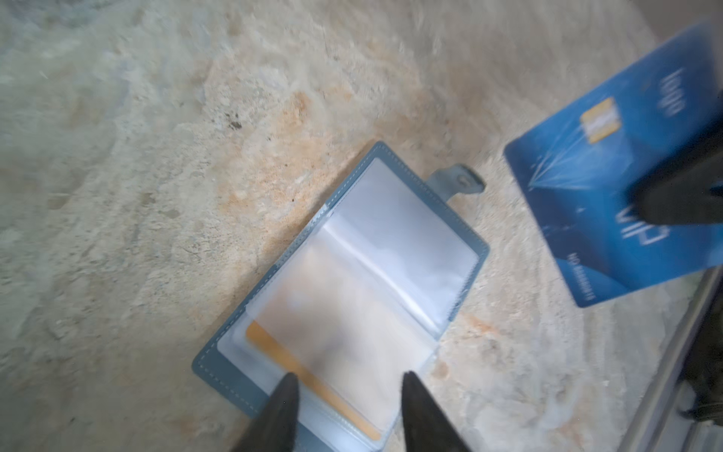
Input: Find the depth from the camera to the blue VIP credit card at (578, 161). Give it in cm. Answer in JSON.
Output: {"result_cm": 9.5}
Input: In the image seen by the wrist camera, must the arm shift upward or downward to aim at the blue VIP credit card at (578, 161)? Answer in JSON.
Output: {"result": "up"}
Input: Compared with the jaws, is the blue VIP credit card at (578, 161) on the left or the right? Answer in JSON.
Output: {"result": "right"}
